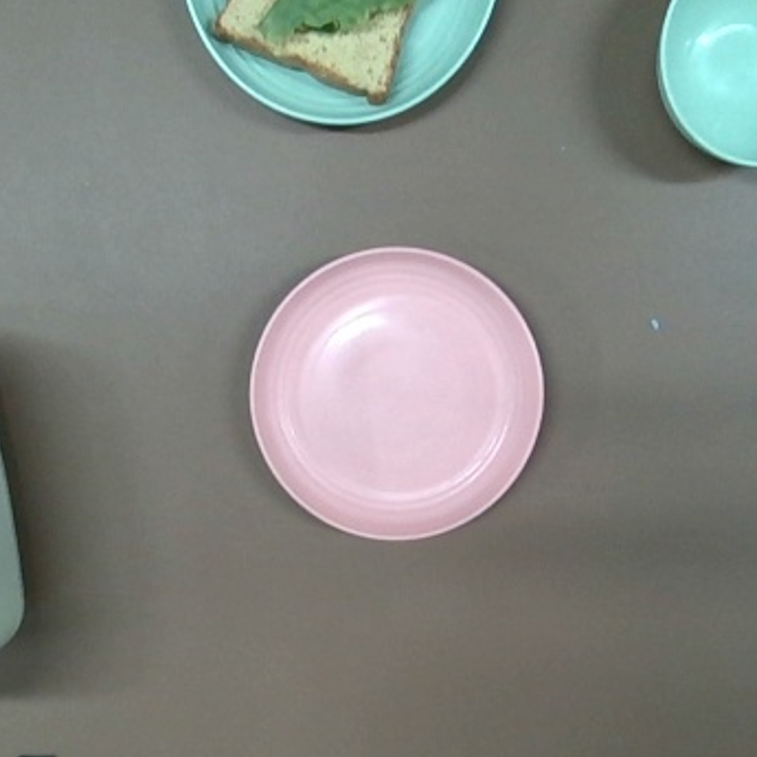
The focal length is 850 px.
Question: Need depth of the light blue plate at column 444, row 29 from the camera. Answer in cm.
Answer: About 53 cm.

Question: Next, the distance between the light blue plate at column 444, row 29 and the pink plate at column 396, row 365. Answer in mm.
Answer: About 214 mm.

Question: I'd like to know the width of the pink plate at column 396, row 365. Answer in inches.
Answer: About 8 in.

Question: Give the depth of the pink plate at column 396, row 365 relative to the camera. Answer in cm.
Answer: About 59 cm.

